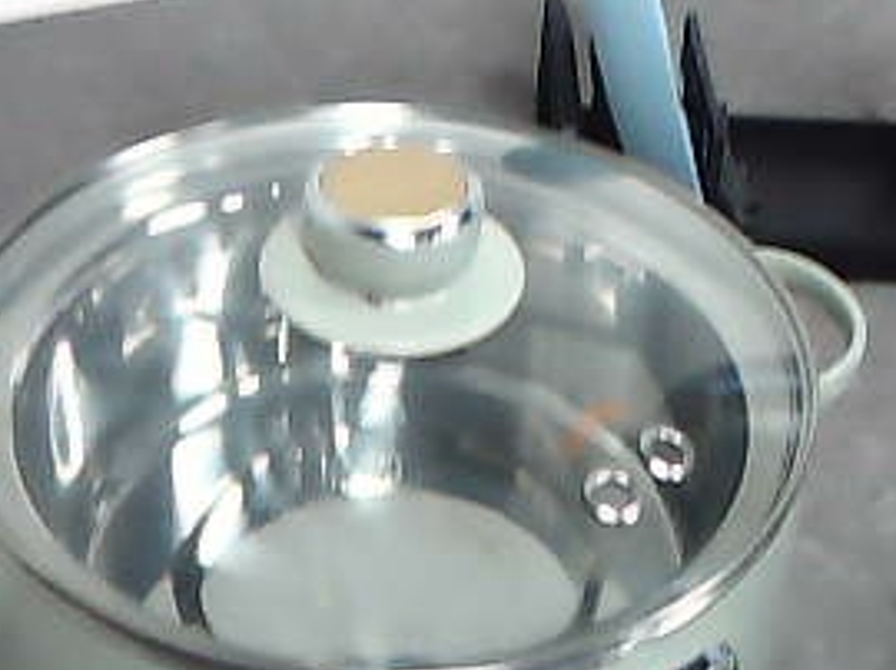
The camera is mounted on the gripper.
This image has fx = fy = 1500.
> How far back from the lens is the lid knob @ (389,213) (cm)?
38.2 cm
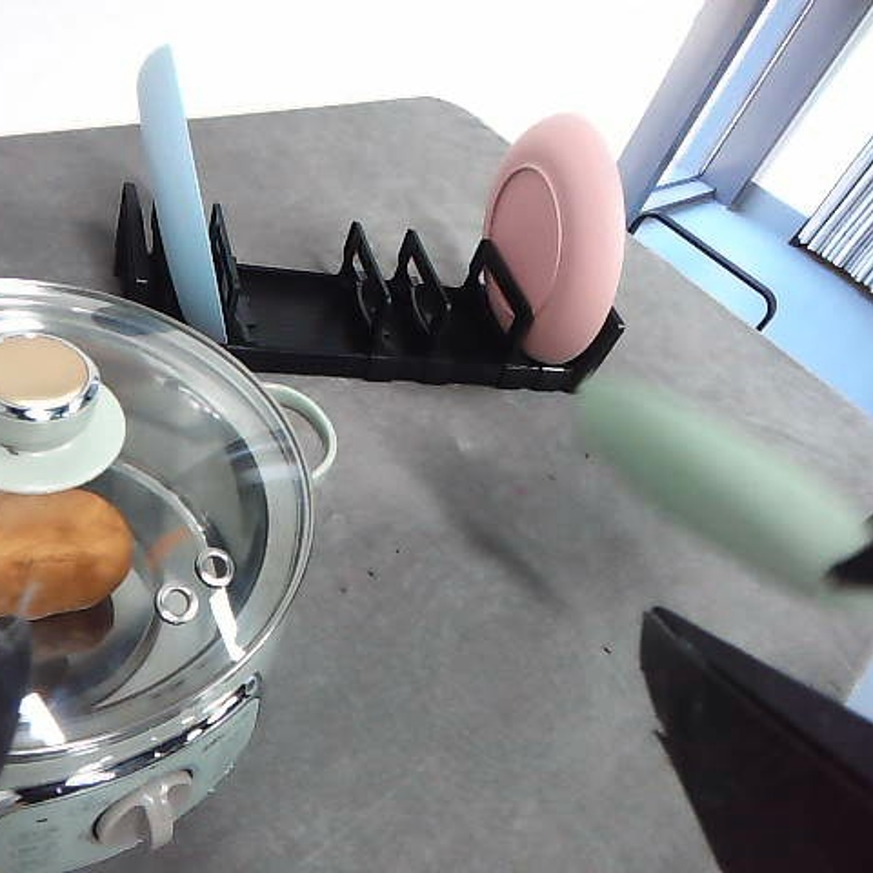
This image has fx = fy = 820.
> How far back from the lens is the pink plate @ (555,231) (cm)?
63.1 cm
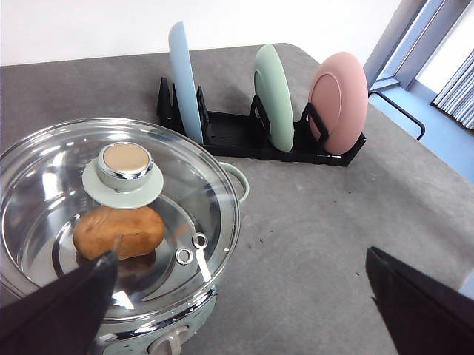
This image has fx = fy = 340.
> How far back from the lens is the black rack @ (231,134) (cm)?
68.5 cm
